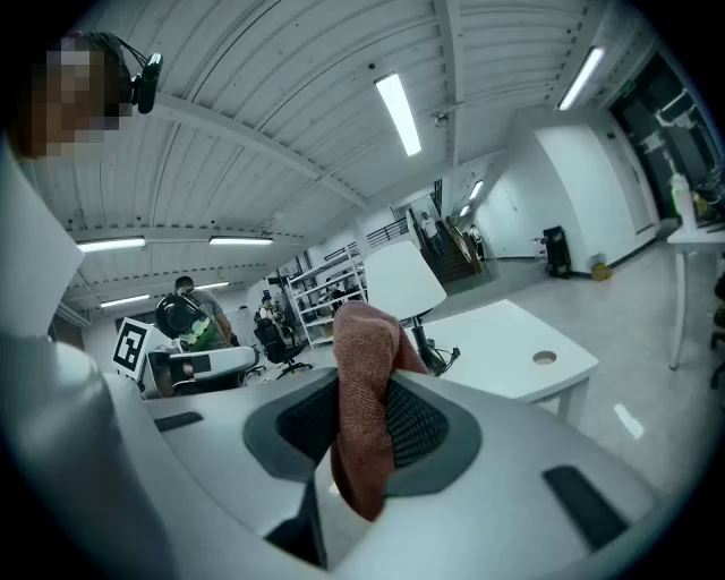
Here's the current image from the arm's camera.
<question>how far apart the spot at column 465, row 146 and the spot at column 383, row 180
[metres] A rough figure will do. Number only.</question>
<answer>1.71</answer>
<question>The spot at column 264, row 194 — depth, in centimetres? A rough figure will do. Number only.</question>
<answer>228</answer>
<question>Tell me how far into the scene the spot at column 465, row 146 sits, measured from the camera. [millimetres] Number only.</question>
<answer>2339</answer>
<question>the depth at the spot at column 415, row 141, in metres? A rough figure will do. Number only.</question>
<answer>1.63</answer>
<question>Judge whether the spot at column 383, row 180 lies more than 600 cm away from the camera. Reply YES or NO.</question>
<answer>NO</answer>
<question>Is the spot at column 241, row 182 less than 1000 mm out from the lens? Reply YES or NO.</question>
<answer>NO</answer>
